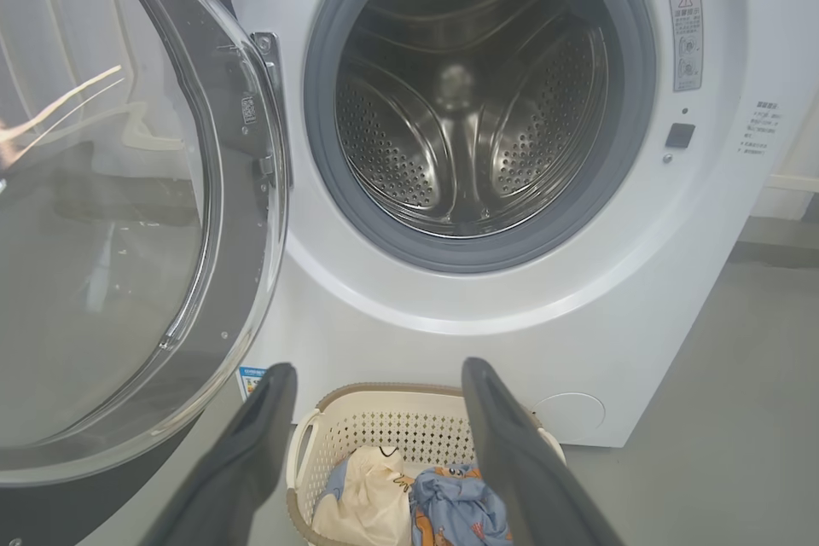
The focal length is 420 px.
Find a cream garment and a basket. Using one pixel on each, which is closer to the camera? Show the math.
Cream garment: at (362, 519), depth ≈ 47.1 cm
Basket: at (408, 416), depth ≈ 59.1 cm
Compare the depths: 47.1 < 59.1
Answer: cream garment
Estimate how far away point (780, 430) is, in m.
0.679
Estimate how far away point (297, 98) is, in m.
0.415
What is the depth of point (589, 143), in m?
0.454
